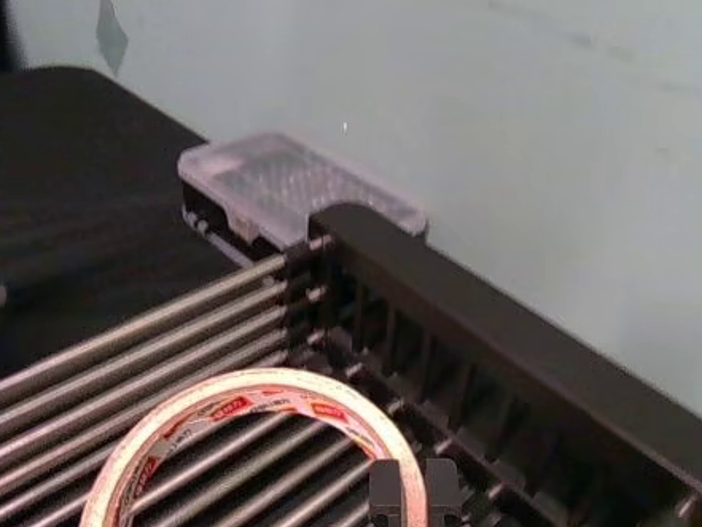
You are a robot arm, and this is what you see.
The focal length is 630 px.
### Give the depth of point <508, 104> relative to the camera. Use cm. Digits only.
32.7

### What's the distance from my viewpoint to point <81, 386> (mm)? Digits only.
257

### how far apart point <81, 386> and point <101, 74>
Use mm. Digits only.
528

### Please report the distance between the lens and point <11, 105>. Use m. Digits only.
0.612

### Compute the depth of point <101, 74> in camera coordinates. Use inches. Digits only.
27.3

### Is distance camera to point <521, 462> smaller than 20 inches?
Yes

